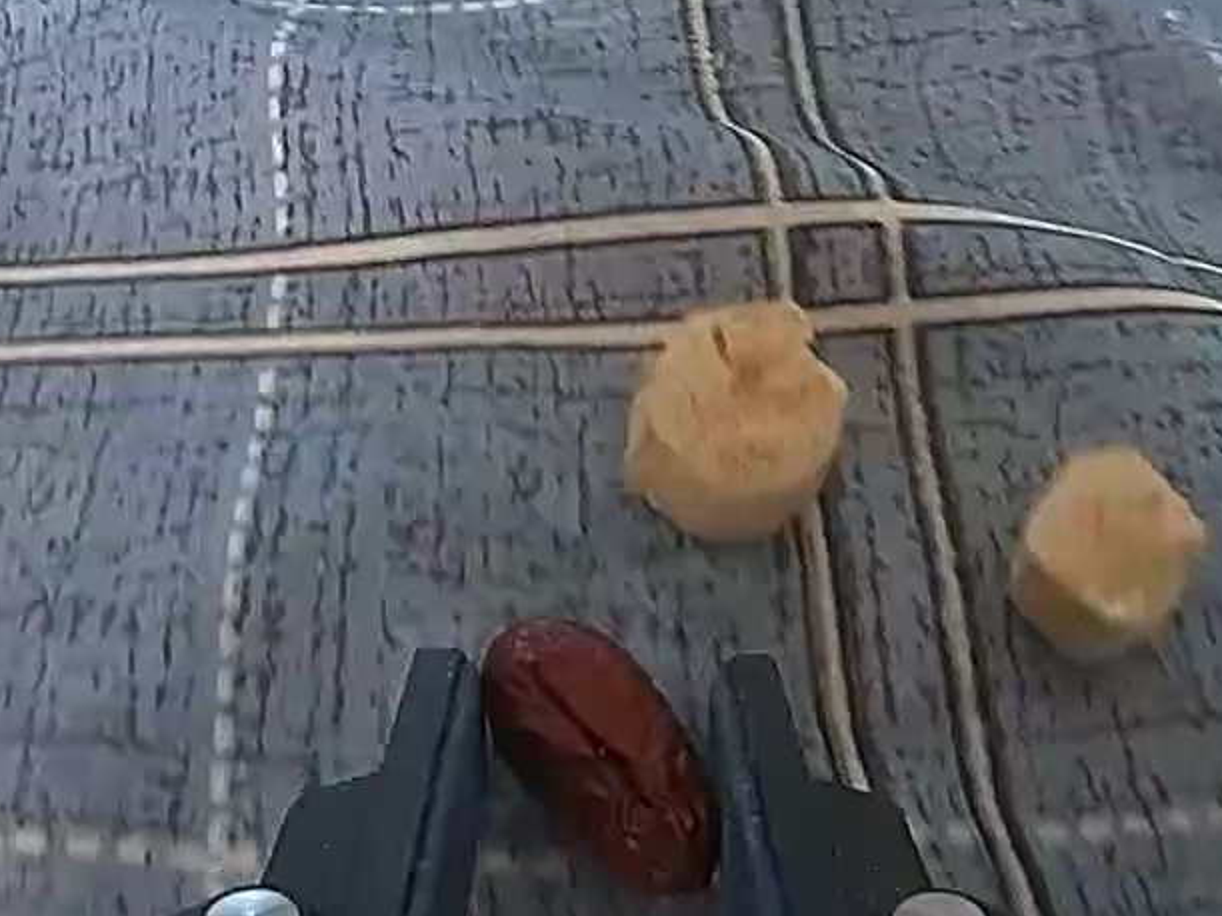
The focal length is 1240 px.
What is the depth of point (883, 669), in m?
0.135
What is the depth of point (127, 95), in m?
0.187
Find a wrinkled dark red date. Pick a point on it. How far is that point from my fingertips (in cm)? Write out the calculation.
Where the fingertips would meet: pixel (593, 692), depth: about 13.1 cm
Wrinkled dark red date: pixel (581, 727), depth: about 11.6 cm
Ahead = object depth - fingertip depth = 11.6 - 13.1 = -1.5 cm
Right of the fingertips: about -0.1 cm
Down from the fingertips: about 0.0 cm
Distance = sqrt(ahead^2 + right^2 + down^2) = sqrt((-1.5)^2 + (-0.1)^2 + 0.0^2) = 1.5 cm
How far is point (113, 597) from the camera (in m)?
0.136
